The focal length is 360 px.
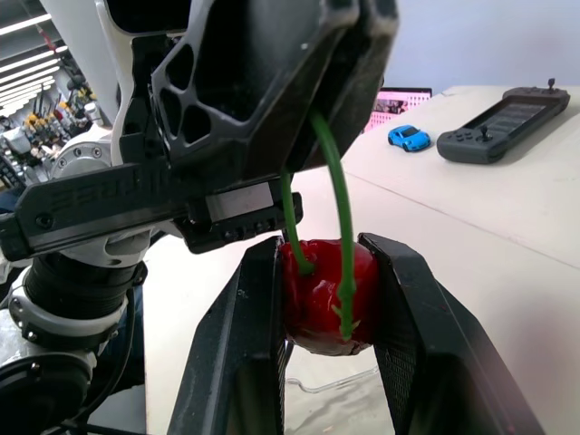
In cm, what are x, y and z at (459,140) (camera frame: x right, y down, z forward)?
(23.2, -10.6, 48.9)

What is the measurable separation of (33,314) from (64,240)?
0.168 meters

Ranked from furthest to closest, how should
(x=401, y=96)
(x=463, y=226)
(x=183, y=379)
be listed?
1. (x=401, y=96)
2. (x=463, y=226)
3. (x=183, y=379)

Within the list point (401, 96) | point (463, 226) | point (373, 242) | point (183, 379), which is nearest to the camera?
point (183, 379)

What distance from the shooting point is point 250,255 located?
78 mm

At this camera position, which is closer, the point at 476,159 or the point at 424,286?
the point at 424,286

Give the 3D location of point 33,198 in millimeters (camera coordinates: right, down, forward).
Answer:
(-62, -5, 86)

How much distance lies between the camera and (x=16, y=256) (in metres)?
0.086

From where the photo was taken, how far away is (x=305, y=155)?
0.226ft

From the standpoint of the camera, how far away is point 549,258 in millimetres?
309

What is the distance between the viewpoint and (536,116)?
485 millimetres

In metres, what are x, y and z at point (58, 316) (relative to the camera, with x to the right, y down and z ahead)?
(-0.144, 0.061, 0.220)

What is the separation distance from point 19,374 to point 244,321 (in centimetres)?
22.3

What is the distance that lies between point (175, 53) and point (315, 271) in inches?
2.05

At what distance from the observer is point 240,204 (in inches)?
4.17

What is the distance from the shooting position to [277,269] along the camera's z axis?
73 millimetres

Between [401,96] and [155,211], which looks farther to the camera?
[401,96]

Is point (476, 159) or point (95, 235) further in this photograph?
point (476, 159)

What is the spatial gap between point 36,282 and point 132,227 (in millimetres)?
164

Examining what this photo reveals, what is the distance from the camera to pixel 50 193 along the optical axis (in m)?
0.087

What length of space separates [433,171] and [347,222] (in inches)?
19.14

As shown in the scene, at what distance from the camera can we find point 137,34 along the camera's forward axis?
11.1 cm
